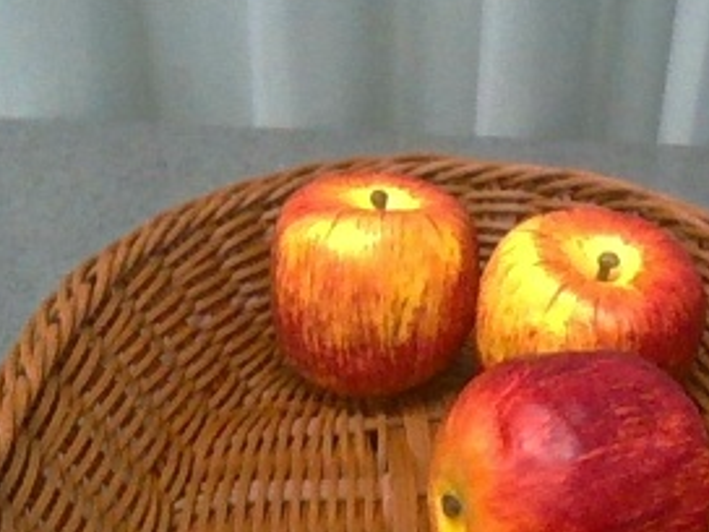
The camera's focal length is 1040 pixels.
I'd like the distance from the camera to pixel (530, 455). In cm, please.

23 centimetres

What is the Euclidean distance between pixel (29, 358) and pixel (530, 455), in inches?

6 inches

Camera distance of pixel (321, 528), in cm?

30 centimetres

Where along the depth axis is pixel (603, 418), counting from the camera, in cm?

24 centimetres

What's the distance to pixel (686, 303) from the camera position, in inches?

12 inches

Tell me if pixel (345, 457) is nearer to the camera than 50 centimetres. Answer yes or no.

yes

